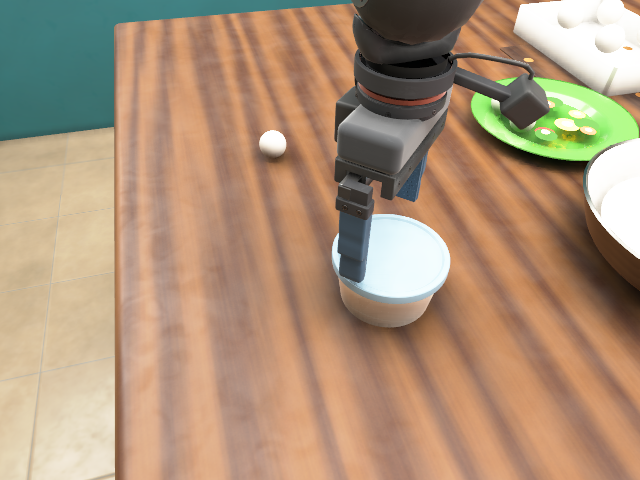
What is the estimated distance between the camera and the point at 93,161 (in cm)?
189.8

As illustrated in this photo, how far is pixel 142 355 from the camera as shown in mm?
439

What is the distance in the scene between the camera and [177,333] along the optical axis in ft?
1.50

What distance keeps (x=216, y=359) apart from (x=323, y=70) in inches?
21.78

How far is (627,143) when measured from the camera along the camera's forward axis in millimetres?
566

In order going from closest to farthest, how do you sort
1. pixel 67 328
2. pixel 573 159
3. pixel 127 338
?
pixel 127 338 < pixel 573 159 < pixel 67 328

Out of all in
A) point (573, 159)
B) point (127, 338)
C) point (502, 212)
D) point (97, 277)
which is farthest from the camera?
point (97, 277)

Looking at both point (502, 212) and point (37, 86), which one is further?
point (37, 86)

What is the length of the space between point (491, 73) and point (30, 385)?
1.22 meters

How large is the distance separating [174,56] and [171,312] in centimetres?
54.8

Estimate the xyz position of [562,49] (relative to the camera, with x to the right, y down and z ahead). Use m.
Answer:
(0.396, -0.311, 0.843)

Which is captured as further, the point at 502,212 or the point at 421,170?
the point at 502,212

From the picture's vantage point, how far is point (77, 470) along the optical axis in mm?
1093

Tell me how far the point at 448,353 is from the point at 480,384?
3.6 cm

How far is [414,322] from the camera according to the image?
1.542ft

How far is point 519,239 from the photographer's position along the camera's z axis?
553mm

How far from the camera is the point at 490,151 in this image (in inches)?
26.52

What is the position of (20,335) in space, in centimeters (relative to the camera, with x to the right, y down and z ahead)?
(-77.6, 24.8, 133.8)

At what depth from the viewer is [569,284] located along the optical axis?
50.7 centimetres

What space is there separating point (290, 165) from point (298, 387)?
1.012ft

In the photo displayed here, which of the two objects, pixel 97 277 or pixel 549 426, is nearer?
pixel 549 426

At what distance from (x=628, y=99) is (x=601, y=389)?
53.9 centimetres

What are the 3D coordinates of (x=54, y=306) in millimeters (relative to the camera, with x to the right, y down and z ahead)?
(-724, 181, 1408)
